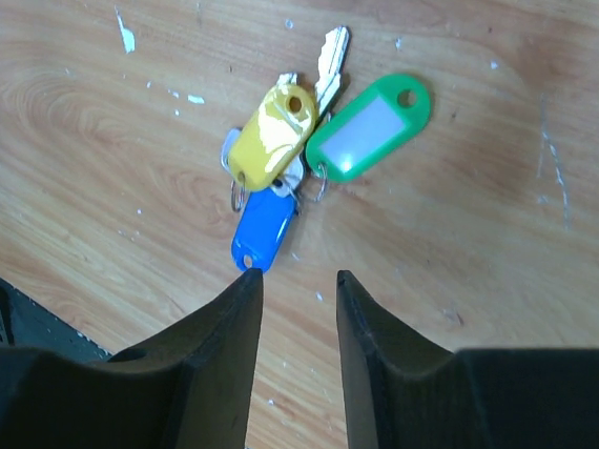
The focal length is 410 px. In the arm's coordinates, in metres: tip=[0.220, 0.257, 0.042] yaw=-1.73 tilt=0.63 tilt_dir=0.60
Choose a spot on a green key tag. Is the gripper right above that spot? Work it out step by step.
Green key tag: at (367, 134)
Spot straight below the gripper: (331, 248)
Gap right in the image ≈ 0.017 m
Gap up in the image ≈ 0.051 m
Image right, in the arm's axes = (cos(yaw), sin(yaw)) = (cos(-1.73), sin(-1.73)) = (-0.159, -0.987)
Image up, in the arm's axes = (-sin(yaw), cos(yaw)) = (0.987, -0.159)
Move = gap right · image right + gap up · image up = 0.017 · (-0.159, -0.987) + 0.051 · (0.987, -0.159) = (0.048, -0.025) m
New position = tip + move = (0.220, 0.257) + (0.048, -0.025) = (0.268, 0.232) m
Distance to move = √(0.048² + (-0.025)²) = 0.054 m
Lined up (within 0.02 m)? 0.054 ≥ 0.02, so no
